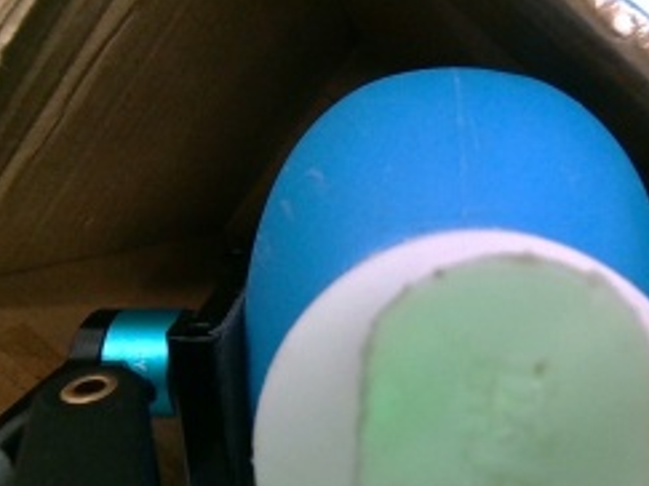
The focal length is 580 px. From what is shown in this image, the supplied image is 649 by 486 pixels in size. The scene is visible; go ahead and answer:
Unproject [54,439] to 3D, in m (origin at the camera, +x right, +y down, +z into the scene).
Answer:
(-0.030, 0.022, 0.066)

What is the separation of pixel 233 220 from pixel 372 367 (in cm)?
18.9

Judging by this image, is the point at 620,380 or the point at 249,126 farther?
the point at 249,126

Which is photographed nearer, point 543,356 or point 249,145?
point 543,356

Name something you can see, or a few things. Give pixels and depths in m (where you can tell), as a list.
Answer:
- white cap [479,415]: 0.057 m
- blue bottle [460,188]

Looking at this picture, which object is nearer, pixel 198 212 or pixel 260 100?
pixel 260 100

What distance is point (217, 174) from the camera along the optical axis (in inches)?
7.93

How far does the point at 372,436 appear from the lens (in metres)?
0.060

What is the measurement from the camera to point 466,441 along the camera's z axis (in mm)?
57

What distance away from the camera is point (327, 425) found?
6.2 cm

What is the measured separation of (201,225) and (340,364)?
0.560ft

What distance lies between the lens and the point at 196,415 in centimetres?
8.3

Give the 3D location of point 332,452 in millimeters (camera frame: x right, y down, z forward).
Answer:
(1, 22, 61)

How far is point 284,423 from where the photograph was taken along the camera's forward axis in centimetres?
6.3

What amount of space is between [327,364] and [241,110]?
0.133m

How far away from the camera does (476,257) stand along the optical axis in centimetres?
5.7

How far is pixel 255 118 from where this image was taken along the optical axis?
19.3 cm
